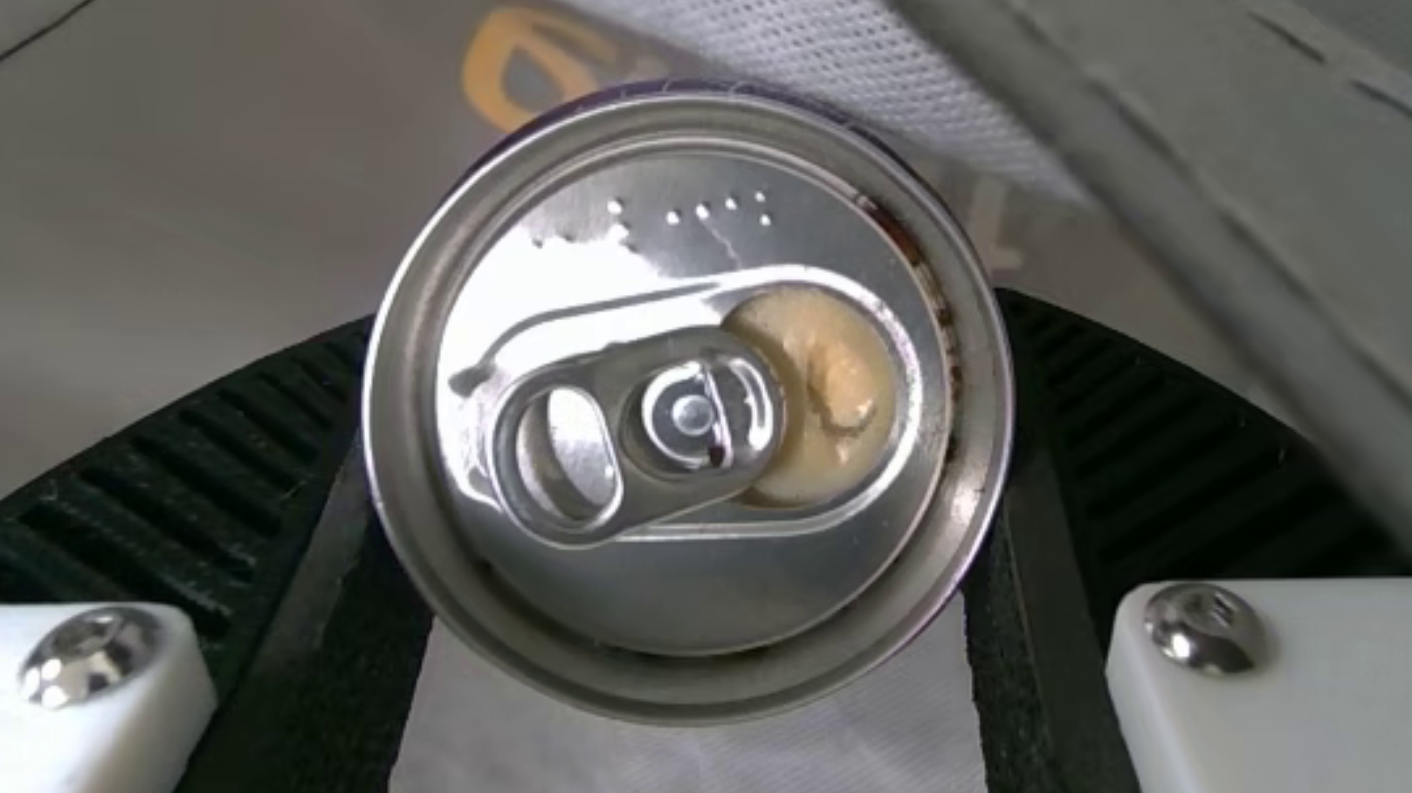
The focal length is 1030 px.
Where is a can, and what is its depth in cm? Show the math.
Location: (687, 375)
Edges: (547, 688), (832, 120)
Apparent span = sqrt((832 - 547)^2 + (688 - 120)^2) = 635 px
Real span ≈ 5.4 cm
Depth = focal length * real span / apparent span = 1030 * 5.4 / 635 = 8.8 cm
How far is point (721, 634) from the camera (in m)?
0.089
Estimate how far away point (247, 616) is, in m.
0.074
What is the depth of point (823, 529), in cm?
8.9
